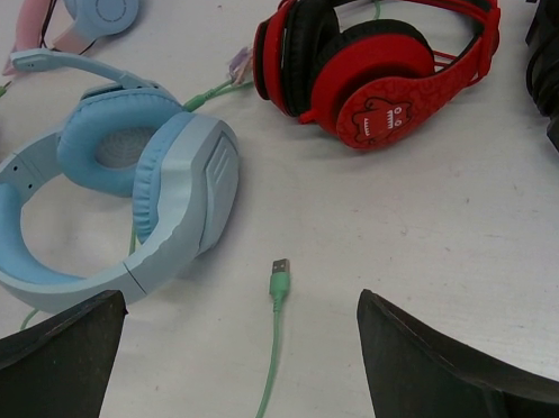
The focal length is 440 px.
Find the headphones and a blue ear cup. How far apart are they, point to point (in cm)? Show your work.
Headphones: at (181, 185), depth ≈ 29.8 cm
Blue ear cup: at (146, 191), depth ≈ 30.3 cm
Offset in the image plane ≈ 2.5 cm
Depth offset = 30.3 - 29.8 = 0.5 cm
Straight-line distance = √(offset in the image plane² + depth offset²) = √(2.5² + 0.5²) = 2.5 cm
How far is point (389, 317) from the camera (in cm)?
12.2
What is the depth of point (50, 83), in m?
0.549
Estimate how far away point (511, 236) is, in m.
0.285
